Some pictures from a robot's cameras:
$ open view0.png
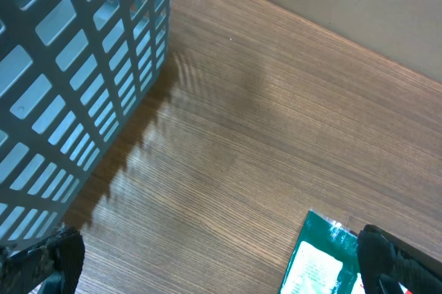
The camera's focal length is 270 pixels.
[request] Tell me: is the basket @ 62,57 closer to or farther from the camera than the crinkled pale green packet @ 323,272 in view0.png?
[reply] closer
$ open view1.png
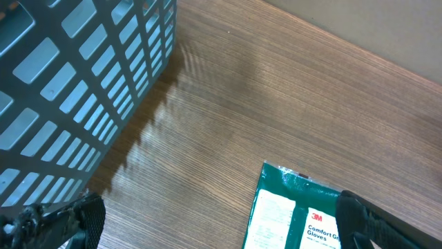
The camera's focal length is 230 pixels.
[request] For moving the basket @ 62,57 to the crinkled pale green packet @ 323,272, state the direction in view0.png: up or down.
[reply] down
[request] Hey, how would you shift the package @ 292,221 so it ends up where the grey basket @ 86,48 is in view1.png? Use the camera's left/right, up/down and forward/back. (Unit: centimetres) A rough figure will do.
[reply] 19 cm left, 18 cm up, 15 cm back
